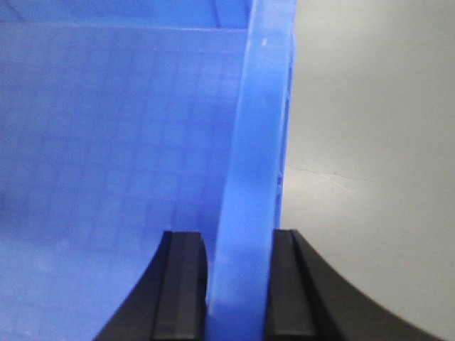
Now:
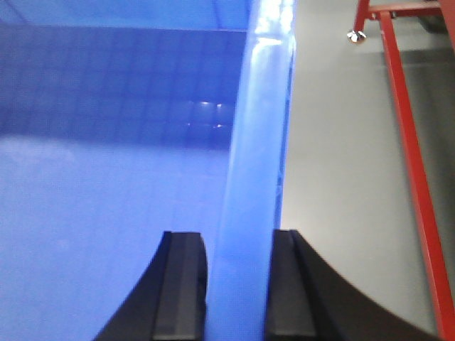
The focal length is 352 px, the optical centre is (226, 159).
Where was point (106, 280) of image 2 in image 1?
[108, 278]
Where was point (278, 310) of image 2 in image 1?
on the gripper
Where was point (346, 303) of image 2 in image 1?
on the gripper
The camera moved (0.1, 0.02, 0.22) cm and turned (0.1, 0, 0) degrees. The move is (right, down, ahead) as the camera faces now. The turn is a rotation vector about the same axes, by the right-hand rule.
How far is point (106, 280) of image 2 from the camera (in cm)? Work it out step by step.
Match in image 1: (108, 278)
Lens distortion: small
Corrected for the turn = (108, 278) rotated by (-0.1, 0, 0) degrees = (108, 279)
Disparity in x = 108 - 106 = 2 px, too small to triangulate
Depth by eye ≈ 26.1 cm
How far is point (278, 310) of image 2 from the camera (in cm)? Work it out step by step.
Match in image 1: it moves with the camera, so can't triangulate
Depth by eye ≈ 8.1 cm
